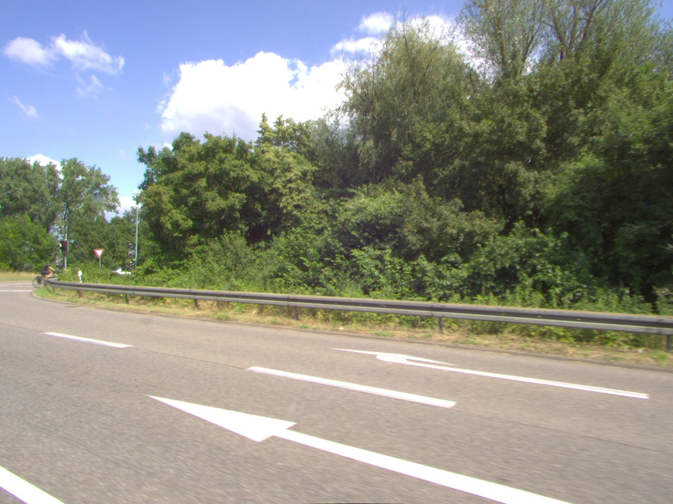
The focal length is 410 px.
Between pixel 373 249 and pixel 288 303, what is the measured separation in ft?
13.8

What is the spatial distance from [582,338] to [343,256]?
26.3 feet

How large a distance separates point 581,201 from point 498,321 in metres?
4.59

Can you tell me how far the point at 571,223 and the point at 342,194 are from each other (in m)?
20.3

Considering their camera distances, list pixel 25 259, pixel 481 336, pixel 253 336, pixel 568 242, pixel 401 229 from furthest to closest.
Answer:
pixel 25 259 → pixel 401 229 → pixel 568 242 → pixel 253 336 → pixel 481 336

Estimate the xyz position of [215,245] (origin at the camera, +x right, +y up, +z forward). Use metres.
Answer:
(-6.89, 0.36, 23.85)

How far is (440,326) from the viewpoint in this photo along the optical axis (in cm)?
894

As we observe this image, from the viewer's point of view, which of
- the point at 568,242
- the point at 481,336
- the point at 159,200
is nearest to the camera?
the point at 481,336

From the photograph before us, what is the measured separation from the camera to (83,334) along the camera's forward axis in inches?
358

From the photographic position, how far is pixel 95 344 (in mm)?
7878

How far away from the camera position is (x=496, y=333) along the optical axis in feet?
29.4

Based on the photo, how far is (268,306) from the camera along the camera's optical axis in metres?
12.6

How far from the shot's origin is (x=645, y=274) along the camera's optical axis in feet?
33.1

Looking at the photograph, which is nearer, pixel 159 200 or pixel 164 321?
pixel 164 321

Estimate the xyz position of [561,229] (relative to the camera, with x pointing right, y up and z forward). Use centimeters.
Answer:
(623, 60, 1119)

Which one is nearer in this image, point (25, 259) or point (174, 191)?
point (174, 191)

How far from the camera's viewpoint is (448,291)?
39.3ft

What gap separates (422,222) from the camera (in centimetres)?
1388

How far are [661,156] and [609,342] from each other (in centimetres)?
475

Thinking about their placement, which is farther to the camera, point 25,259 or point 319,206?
point 25,259

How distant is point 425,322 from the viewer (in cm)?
973

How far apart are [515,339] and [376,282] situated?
6376 mm

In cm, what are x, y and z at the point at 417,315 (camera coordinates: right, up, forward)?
(179, -135, 907)
